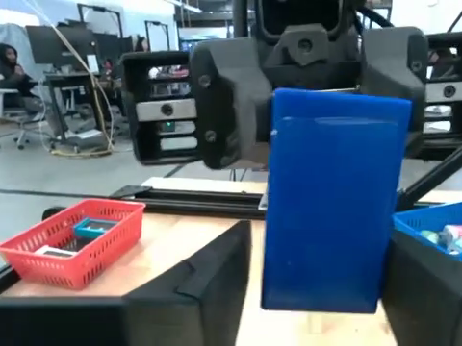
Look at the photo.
Relative to the camera, the blue rectangle near column 340, row 131 sits at a depth of eight centimetres.
From the image, the width of the blue rectangle near column 340, row 131 is estimated at three centimetres.
Along its longest axis, the blue rectangle near column 340, row 131 measures six centimetres.
